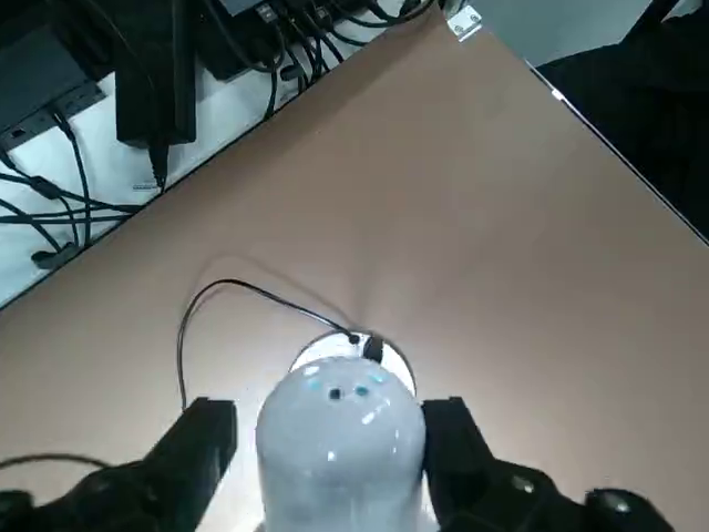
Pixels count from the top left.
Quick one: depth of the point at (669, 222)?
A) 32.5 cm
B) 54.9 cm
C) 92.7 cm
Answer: B
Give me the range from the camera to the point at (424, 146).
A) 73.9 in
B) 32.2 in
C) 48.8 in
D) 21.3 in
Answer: D
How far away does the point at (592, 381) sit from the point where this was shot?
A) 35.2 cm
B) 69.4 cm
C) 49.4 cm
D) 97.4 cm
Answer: C
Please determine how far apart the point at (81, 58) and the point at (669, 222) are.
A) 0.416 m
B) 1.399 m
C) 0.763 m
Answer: C
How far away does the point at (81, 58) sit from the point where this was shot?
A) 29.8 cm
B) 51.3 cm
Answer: B
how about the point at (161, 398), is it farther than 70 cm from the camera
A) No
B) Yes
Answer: A
